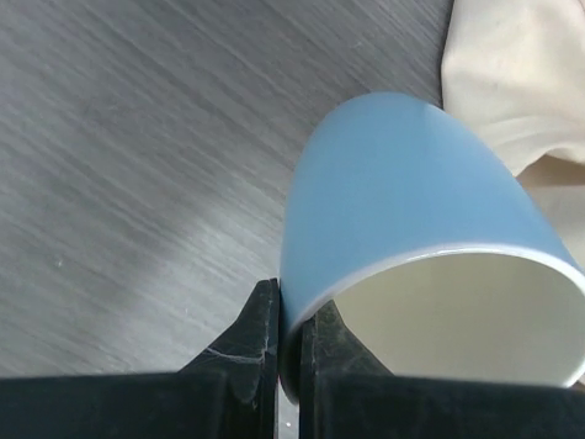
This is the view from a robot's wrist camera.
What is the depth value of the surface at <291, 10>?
0.231 meters or so.
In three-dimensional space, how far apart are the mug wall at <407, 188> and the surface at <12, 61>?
The distance is about 0.193 meters.
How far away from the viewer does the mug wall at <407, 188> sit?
The camera is 0.119 meters from the mug wall at <407, 188>.
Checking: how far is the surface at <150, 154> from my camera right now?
Looks like 0.240 meters.
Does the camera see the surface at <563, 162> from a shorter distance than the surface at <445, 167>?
no
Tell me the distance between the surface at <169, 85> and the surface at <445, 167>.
Straight line: 0.153 meters.
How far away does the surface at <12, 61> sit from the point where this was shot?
Roughly 0.217 meters.
